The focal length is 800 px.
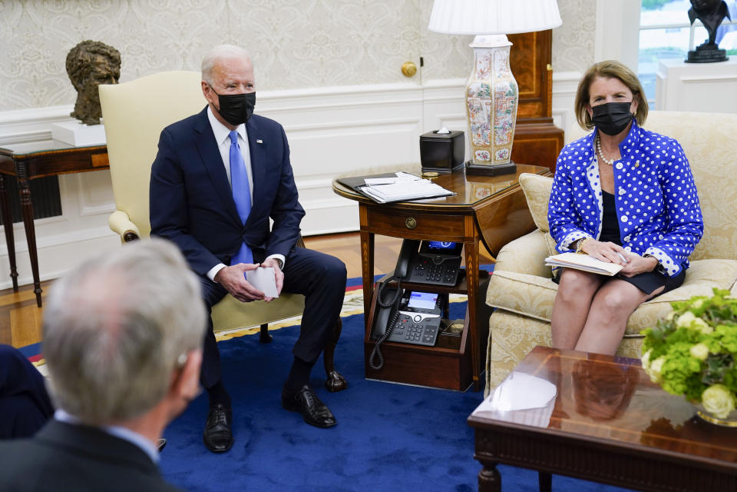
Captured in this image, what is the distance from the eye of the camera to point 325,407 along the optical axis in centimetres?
268

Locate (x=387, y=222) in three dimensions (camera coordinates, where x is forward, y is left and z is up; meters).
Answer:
(2.84, -0.07, 0.08)

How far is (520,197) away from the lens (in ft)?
9.95

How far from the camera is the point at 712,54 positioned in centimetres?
450

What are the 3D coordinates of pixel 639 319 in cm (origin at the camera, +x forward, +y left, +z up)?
(237, -80, -22)

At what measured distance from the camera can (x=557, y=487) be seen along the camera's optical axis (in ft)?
7.22

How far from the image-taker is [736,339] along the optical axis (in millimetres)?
1570

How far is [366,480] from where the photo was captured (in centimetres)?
230

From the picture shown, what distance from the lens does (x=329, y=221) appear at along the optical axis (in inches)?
193

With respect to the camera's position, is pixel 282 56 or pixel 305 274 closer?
pixel 305 274

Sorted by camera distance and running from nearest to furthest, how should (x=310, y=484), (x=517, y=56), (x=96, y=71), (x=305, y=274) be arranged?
(x=310, y=484)
(x=305, y=274)
(x=96, y=71)
(x=517, y=56)

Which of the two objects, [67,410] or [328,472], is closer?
[67,410]

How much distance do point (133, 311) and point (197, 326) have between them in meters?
0.11

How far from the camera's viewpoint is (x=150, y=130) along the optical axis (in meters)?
3.01

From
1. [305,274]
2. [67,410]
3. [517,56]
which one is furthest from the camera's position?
[517,56]

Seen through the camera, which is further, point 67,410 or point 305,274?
point 305,274

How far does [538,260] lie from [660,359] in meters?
1.12

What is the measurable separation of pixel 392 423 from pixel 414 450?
192mm

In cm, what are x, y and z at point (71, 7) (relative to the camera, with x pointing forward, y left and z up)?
(408, 152, 122)

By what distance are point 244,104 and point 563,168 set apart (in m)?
1.08

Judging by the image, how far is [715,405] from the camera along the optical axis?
5.22ft

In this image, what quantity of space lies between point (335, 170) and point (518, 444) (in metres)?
3.29

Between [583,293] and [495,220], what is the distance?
521 mm
